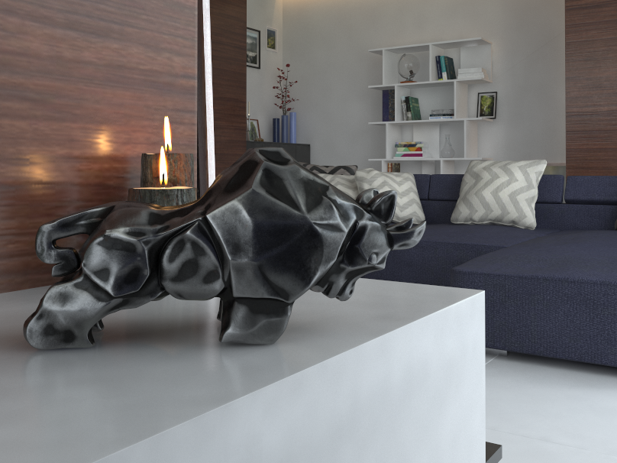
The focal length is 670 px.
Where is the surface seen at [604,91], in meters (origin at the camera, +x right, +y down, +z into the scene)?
(2.03, -0.96, 4.52)

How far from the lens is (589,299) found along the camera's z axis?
212 cm

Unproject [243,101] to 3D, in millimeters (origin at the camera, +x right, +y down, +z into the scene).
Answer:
(-612, -1210, 6237)

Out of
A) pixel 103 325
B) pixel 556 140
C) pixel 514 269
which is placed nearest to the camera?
pixel 103 325

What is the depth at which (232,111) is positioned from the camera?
6.12 metres

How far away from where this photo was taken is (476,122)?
243 inches

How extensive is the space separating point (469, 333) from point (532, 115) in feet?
18.6

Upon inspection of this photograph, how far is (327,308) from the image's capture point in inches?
25.7

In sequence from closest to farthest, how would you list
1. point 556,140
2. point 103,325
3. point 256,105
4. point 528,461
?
point 103,325 < point 528,461 < point 556,140 < point 256,105

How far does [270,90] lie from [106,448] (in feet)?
23.4

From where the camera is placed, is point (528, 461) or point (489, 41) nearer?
point (528, 461)

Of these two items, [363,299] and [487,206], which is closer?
[363,299]

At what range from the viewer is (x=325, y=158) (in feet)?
23.6

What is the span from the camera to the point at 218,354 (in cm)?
50

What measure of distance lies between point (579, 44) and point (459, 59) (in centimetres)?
178

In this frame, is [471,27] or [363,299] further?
[471,27]

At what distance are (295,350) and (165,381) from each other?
107 millimetres

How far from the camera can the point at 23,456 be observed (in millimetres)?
325

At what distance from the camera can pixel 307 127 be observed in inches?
288

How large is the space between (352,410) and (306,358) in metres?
0.06

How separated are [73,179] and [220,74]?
5.35 m

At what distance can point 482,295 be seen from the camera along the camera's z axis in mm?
737

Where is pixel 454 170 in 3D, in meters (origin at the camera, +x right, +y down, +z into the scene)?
(1.40, -0.58, 6.40)
